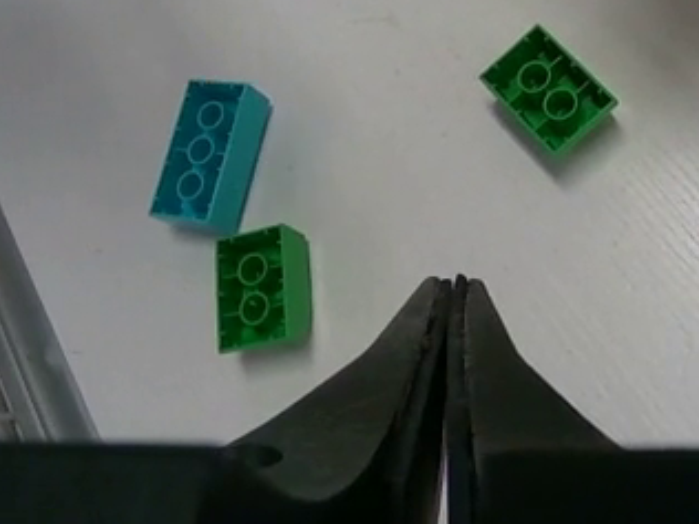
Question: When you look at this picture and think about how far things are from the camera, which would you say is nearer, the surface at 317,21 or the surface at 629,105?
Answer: the surface at 629,105

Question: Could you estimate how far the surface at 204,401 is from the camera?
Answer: about 14.9 inches

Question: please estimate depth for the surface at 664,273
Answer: about 12.0 inches

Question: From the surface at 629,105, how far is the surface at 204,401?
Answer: about 8.4 inches

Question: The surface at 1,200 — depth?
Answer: about 18.1 inches

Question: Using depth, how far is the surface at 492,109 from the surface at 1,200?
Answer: about 10.1 inches

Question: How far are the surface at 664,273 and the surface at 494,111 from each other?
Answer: about 3.9 inches

